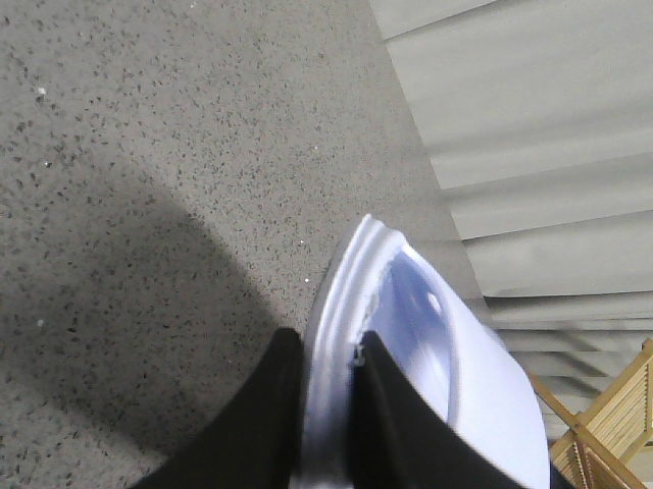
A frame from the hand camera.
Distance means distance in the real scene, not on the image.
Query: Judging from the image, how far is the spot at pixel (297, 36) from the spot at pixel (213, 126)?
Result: 0.137 meters.
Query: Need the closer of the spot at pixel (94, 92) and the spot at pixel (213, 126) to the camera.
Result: The spot at pixel (94, 92).
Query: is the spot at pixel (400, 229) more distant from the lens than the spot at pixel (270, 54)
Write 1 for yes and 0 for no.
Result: 1
